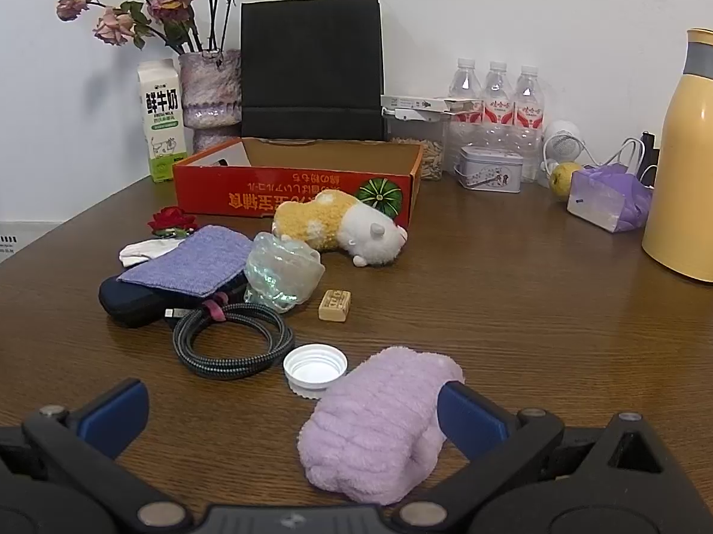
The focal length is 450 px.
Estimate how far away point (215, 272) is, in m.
0.362
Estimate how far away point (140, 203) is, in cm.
69.6
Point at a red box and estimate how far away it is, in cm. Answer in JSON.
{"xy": [241, 177], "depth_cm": 56.5}
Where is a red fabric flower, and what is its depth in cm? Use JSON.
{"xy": [172, 216], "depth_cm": 50.4}
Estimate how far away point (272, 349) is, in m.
0.320
